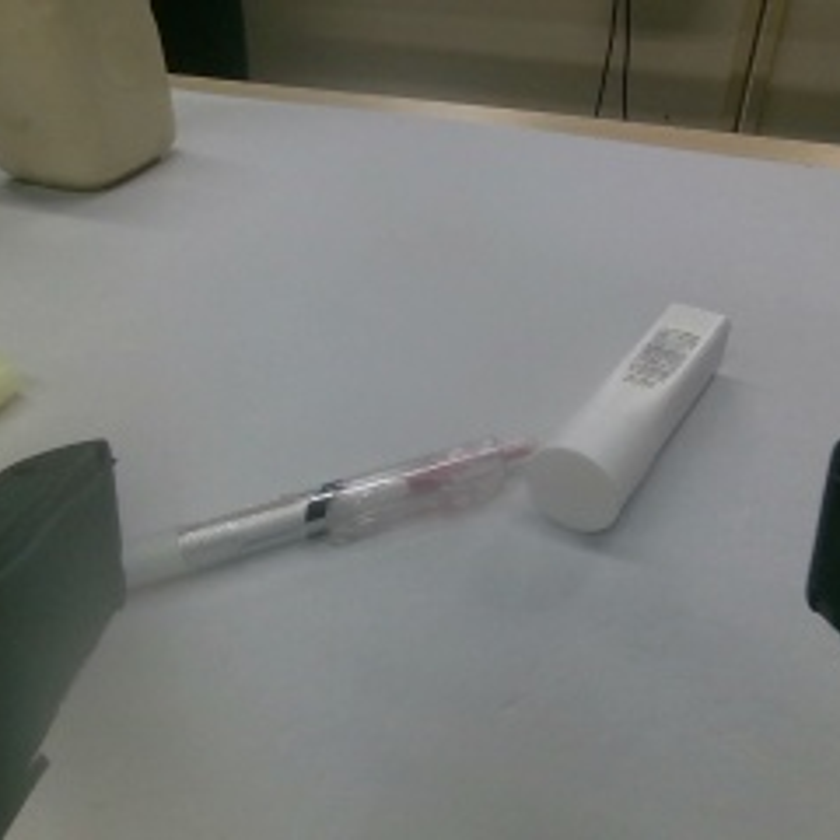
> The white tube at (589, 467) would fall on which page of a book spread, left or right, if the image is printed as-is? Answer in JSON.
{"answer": "right"}
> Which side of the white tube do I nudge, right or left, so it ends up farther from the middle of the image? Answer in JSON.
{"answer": "left"}
